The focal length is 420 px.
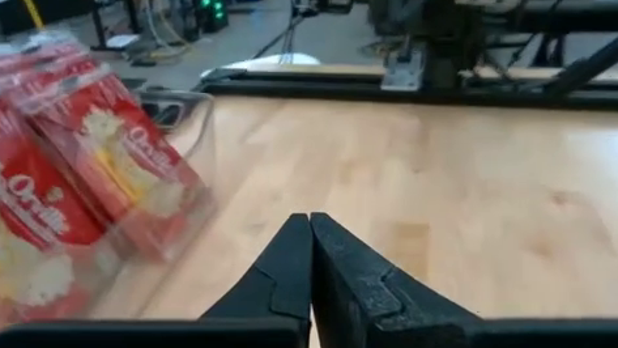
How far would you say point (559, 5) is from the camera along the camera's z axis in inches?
32.84

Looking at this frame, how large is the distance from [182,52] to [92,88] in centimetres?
420.2

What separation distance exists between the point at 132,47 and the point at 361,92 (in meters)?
4.232

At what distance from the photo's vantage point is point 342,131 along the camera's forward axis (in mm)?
555

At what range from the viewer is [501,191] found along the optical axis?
1.389 feet

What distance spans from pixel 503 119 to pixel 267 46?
4014 millimetres

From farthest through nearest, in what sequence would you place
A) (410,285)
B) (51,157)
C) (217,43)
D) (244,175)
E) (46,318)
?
(217,43)
(244,175)
(51,157)
(46,318)
(410,285)

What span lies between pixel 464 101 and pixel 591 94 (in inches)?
5.96

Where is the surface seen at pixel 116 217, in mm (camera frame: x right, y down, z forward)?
(-156, 35, 330)

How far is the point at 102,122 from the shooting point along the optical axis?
0.348 metres

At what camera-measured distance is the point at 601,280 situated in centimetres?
32.2

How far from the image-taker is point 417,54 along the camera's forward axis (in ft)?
2.413

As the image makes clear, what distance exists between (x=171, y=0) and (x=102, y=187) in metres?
4.970

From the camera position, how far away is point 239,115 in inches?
24.20

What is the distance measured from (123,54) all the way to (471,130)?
4.387 metres

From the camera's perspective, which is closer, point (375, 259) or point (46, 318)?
point (375, 259)

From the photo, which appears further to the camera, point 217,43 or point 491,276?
point 217,43

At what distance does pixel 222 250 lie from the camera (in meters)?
0.361

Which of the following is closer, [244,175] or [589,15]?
[244,175]

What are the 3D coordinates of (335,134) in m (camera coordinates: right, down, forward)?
(0.032, -0.051, 0.549)

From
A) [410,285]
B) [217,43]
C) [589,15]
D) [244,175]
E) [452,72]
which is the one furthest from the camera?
[217,43]

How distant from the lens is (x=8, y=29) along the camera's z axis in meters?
5.104

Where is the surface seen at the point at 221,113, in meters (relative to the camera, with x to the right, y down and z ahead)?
(-0.133, -0.092, 0.628)
